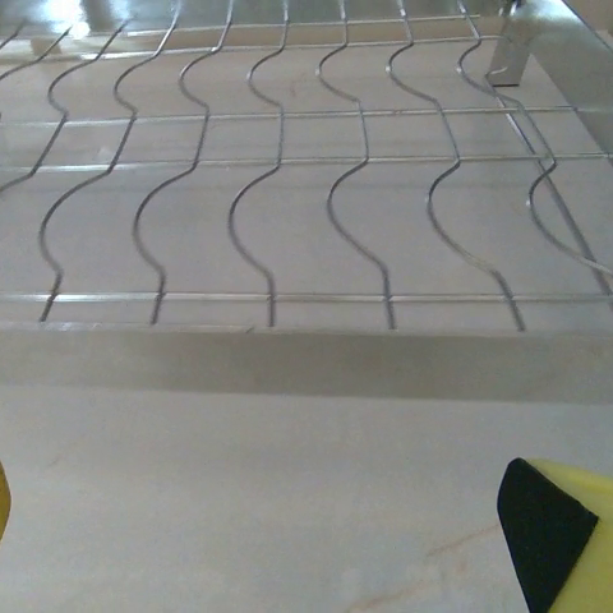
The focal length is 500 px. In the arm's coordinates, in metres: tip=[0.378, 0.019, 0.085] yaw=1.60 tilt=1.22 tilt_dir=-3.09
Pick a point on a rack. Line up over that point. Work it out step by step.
Rack: pixel (382, 137)
Going straight down, the gripper lands at: (268, 585)
Offset right in the picture ≈ 0.072 m
Offset up in the picture ≈ 0.232 m
Picture right, in the arm's axes = (cos(yaw), sin(yaw)) = (cos(1.60), sin(1.60)) = (-0.029, 1.000)
Picture up, in the arm's axes = (-sin(yaw), cos(yaw)) = (-1.000, -0.029)
Move = offset right × picture right + offset up × picture up = 0.072 × (-0.029, 1.000) + 0.232 × (-1.000, -0.029) = (-0.234, 0.065) m
New position = tip + move = (0.378, 0.019) + (-0.234, 0.065) = (0.144, 0.084) m
Length of the move = √((-0.234)² + 0.065²) = 0.243 m
Lined up before the move (within 0.02 m)? 0.243 ≥ 0.02, so no
